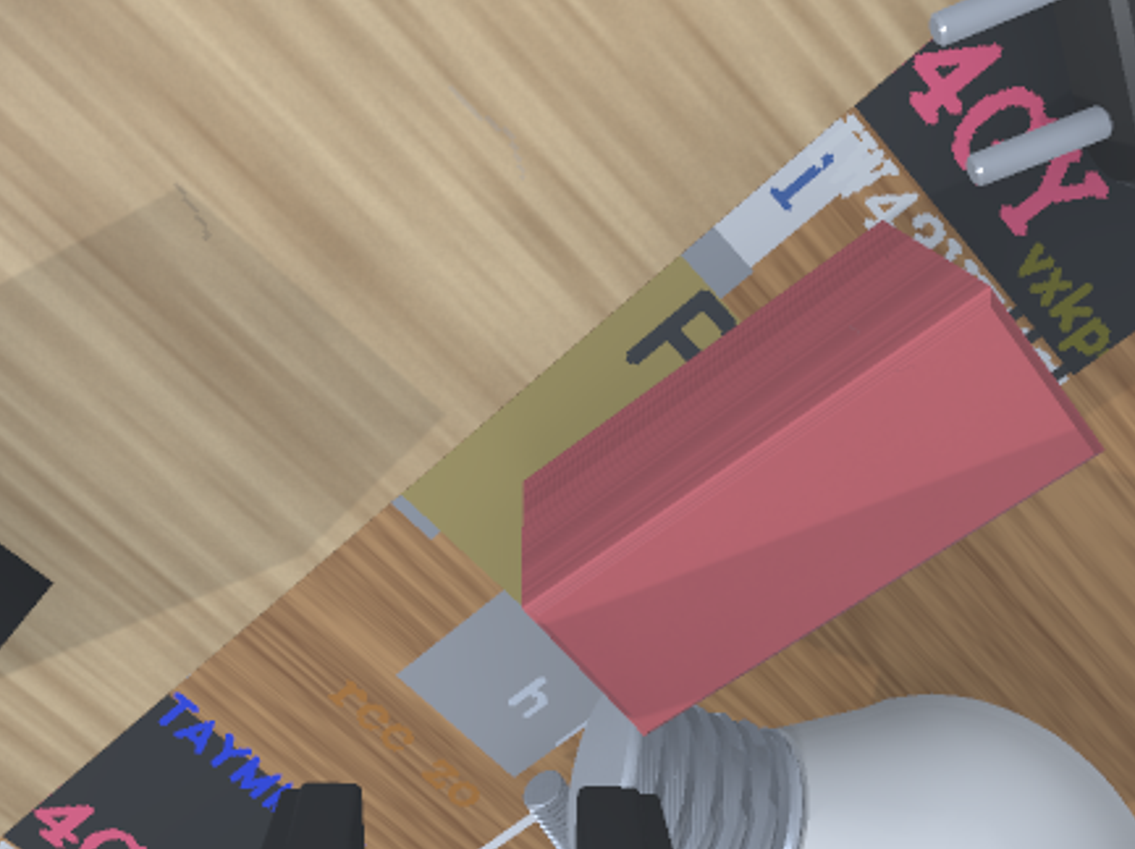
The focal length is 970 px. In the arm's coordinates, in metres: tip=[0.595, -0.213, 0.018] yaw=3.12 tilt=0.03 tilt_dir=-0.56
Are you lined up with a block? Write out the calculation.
Block: pixel (790, 475)
Where the gripper would land: (486, 597)
Offset right in the picture ≈ 0.037 m
Offset up in the picture ≈ 0.042 m
Picture right, in the arm's axes = (cos(yaw), sin(yaw)) = (cos(3.12), sin(3.12)) = (-1.000, 0.022)
Picture up, in the arm's axes = (-sin(yaw), cos(yaw)) = (-0.022, -1.000)
Move = offset right * picture right + offset up * picture up = 0.037 * (-1.000, 0.022) + 0.042 * (-0.022, -1.000) = (-0.038, -0.041) m
New position = tip + move = (0.595, -0.213) + (-0.038, -0.041) = (0.557, -0.254) m
Length of the move = sqrt((-0.038)^2 + (-0.041)^2) = 0.056 m
Lined up (within 0.02 m)? 0.056 >= 0.02, so no
